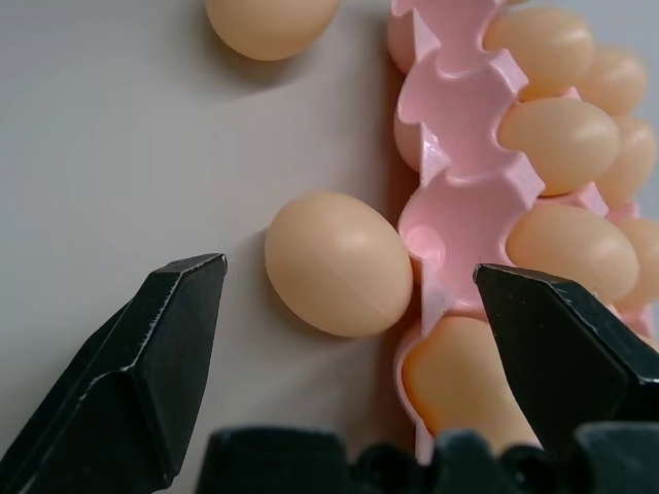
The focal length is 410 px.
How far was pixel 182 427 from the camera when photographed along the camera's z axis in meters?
0.07

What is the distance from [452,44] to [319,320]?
137 millimetres

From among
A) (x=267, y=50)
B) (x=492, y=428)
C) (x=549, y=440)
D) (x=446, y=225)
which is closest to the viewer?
(x=549, y=440)

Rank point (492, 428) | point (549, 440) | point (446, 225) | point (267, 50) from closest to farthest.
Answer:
1. point (549, 440)
2. point (492, 428)
3. point (267, 50)
4. point (446, 225)

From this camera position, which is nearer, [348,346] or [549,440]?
[549,440]

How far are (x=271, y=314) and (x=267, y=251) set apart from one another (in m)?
0.02

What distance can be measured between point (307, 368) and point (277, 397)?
12mm

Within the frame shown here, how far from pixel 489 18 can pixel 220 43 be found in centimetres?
11.4

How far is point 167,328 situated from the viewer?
0.217ft

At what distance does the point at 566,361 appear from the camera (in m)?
0.07

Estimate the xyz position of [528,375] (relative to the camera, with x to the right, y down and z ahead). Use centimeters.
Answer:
(4.0, 2.5, 7.9)

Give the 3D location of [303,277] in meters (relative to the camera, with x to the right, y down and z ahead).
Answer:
(-0.005, 0.008, 0.106)

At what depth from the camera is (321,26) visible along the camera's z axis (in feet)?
0.42

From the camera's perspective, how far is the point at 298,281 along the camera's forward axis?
0.11 metres

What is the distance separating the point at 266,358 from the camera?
116mm

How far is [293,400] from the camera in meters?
0.12

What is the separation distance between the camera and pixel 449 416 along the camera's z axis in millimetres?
109

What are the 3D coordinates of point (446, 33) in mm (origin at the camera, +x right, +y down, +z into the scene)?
(53, -92, 174)

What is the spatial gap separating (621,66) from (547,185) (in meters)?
0.09

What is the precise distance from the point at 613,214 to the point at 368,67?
124 millimetres

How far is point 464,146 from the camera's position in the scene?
15.9 centimetres

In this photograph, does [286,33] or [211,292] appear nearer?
[211,292]

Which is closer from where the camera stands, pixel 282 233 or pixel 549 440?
pixel 549 440
